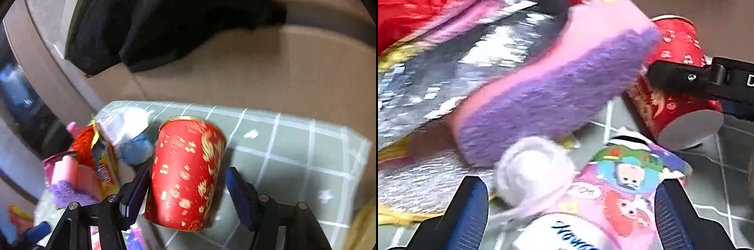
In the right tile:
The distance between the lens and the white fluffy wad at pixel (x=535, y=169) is 153 millimeters.
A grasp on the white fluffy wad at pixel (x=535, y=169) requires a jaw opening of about 33 millimeters.
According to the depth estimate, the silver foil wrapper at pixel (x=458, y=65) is 145 millimeters from the camera.
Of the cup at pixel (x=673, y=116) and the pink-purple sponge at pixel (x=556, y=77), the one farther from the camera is the cup.
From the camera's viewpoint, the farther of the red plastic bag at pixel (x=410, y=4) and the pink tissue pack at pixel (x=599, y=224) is the red plastic bag.
